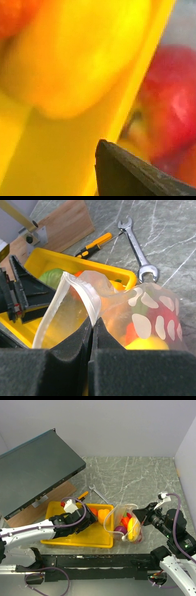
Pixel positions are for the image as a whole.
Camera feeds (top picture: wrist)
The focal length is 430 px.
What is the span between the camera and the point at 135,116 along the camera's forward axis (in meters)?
0.302

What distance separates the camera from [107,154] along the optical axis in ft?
0.443

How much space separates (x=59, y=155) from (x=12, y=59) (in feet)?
0.265

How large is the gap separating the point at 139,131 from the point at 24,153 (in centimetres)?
7.9

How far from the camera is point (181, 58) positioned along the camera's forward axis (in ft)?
0.972

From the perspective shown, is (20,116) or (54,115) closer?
(54,115)

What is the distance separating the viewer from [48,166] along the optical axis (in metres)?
0.257

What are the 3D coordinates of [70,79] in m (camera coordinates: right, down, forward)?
(-0.014, -0.009, 0.213)

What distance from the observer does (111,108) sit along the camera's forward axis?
0.806 feet

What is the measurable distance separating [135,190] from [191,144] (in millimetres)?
187

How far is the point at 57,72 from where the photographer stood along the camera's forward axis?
8.07 inches

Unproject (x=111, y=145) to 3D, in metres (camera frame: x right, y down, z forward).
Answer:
(0.003, 0.014, 0.136)

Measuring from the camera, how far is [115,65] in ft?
0.732

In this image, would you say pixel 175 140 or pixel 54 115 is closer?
pixel 54 115

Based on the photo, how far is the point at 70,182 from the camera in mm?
247
